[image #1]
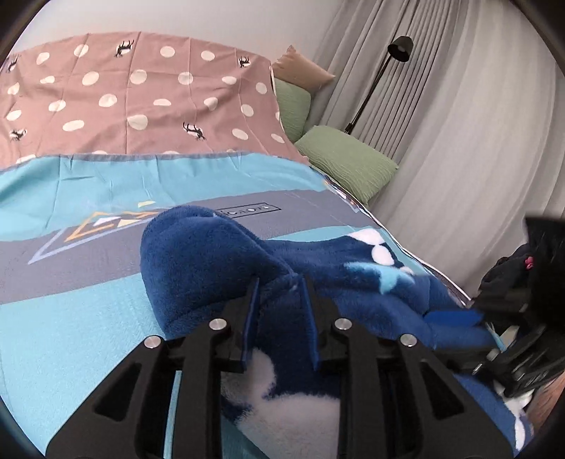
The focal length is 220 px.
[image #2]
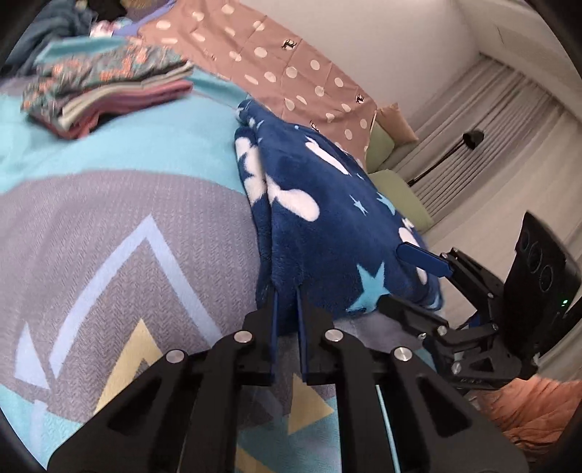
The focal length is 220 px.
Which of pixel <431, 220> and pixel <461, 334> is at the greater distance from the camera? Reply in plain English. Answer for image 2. It's pixel <431, 220>.
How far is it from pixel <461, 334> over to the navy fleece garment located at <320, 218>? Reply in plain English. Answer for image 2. I get 13.0 centimetres.
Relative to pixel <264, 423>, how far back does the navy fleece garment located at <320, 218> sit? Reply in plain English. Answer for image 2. About 7.4 centimetres.
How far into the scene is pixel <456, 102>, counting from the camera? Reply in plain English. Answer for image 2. It's about 120.9 centimetres away.
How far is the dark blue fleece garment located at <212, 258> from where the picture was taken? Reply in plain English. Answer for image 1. Maybe 10.9 centimetres.
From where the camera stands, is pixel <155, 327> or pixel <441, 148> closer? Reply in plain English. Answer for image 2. Looks like pixel <155, 327>.
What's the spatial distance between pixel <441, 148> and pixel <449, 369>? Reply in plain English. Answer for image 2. I'd say 181.3 centimetres.
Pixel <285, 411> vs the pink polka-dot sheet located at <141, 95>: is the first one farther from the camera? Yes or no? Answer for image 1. no
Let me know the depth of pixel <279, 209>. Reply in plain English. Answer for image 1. Roughly 34.2 centimetres.
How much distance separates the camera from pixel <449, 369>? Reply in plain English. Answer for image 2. I'd estimate 9.6 centimetres.
